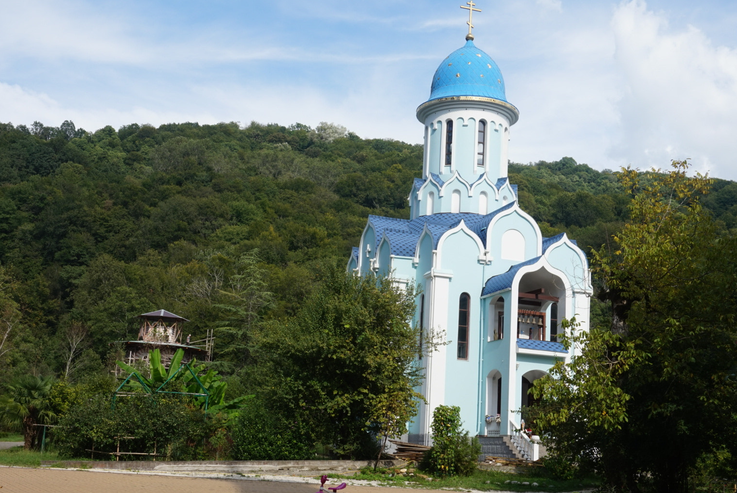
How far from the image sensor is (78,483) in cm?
1341

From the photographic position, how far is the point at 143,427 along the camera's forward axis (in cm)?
1838

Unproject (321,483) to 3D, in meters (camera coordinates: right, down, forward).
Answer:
(-0.61, 3.10, 9.77)

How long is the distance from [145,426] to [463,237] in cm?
1241

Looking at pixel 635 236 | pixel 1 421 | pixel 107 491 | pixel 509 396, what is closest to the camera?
pixel 107 491

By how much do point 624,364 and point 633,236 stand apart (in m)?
2.69

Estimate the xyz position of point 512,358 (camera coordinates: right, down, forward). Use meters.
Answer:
(4.54, 3.53, 23.61)

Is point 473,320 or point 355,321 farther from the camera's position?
point 473,320

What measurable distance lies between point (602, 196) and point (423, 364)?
42.1 meters

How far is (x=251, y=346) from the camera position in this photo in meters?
37.7

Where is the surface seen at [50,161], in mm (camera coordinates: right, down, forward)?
(-32121, -8573, 75018)

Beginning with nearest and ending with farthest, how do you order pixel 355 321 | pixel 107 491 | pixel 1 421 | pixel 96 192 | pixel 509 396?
1. pixel 107 491
2. pixel 355 321
3. pixel 509 396
4. pixel 1 421
5. pixel 96 192

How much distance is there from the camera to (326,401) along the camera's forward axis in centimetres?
1924

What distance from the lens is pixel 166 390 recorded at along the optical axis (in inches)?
849

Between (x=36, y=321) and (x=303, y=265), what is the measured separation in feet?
62.1

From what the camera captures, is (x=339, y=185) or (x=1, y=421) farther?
(x=339, y=185)

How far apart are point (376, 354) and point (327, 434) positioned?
261 centimetres

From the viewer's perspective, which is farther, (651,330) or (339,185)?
(339,185)

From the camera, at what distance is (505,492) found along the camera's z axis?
642 inches

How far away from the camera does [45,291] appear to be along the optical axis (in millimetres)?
53895

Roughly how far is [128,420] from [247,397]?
5.32 meters

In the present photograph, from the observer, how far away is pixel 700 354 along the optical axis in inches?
514

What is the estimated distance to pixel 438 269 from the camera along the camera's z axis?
25091mm
